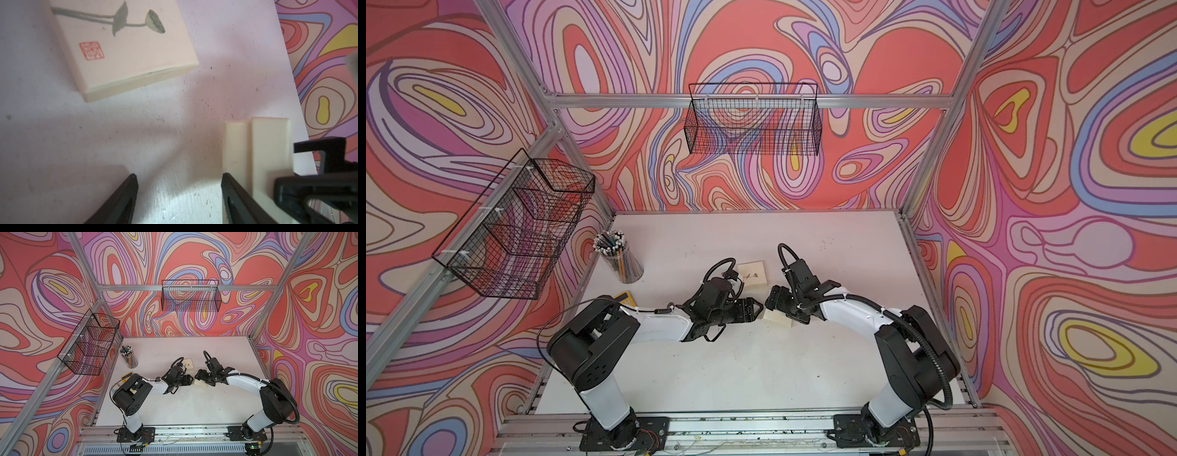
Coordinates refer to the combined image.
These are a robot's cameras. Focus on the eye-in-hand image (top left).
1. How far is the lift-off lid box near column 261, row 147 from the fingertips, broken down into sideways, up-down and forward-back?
right by 5.6 cm, up by 2.8 cm, forward by 0.3 cm
